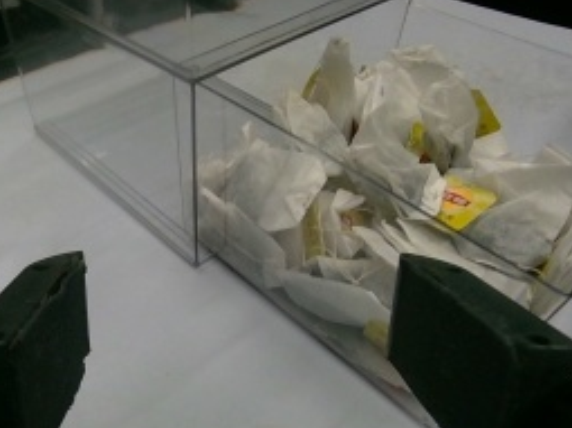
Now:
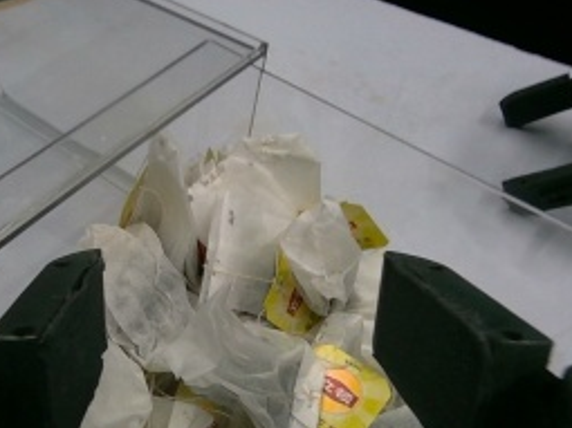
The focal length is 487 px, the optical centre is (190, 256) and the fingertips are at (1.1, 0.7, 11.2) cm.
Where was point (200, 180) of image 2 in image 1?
[358, 76]
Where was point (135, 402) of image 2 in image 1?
[315, 176]
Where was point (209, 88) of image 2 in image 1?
[370, 3]
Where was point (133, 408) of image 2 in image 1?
[313, 179]
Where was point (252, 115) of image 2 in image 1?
[398, 39]
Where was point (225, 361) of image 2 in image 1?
[376, 158]
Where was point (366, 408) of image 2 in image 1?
[477, 207]
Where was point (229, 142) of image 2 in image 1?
[380, 57]
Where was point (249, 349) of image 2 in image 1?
[394, 151]
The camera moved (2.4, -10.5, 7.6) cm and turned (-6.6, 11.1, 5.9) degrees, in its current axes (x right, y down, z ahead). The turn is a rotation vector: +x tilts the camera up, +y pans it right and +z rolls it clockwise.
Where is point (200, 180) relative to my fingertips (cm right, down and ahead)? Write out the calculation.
Same point in image 1: (358, 76)
Lens distortion: small
Corrected for the turn = (358, 76) rotated by (6.6, -11.1, -5.9) degrees = (242, 7)
Parallax in y = 7 - 180 = -173 px
Pixels from centre = 7 - 256 = -249 px
Depth = (focal length * move down - pixels from centre * move ahead) / parallax = (487 * (-10.5) - (-249) * 7.6) / (-173) = (-5113.5 - (-1892.4)) / (-173) = -3221.1 / (-173) = 18.6 cm
Right of the camera = (x - centre x) * depth / focal length = (200 - 190) * 18.6 / 487 = 0.4 cm
Down from the camera = (y - centre y) * depth / focal length = (180 - 256) * 18.6 / 487 = -2.9 cm
From the fingertips = (right, down, depth) - fingertips = (0.4, -2.9, 18.6) - (1.1, 0.7, 11.2) = (-0.7, -3.6, 7.4) cm
Between the fingers? no
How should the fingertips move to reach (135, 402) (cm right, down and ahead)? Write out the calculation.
Same point in image 1: (315, 176)
Lens distortion: small
Corrected for the turn = (315, 176) rotated by (6.6, -11.1, -5.9) degrees = (208, 112)
Parallax in y = 112 - 402 = -290 px
Pixels from centre = 112 - 256 = -144 px
Depth = (focal length * move down - pixels from centre * move ahead) / parallax = (487 * (-10.5) - (-144) * 7.6) / (-290) = (-5113.5 - (-1094.4)) / (-290) = -4019.1 / (-290) = 13.9 cm
Right of the camera = (x - centre x) * depth / focal length = (135 - 190) * 13.9 / 487 = -1.6 cm
Down from the camera = (y - centre y) * depth / focal length = (402 - 256) * 13.9 / 487 = 4.2 cm
From the fingertips = (right, down, depth) - fingertips = (-1.6, 4.2, 13.9) - (1.1, 0.7, 11.2) = (-2.7, 3.5, 2.7) cm
Between the fingers? no
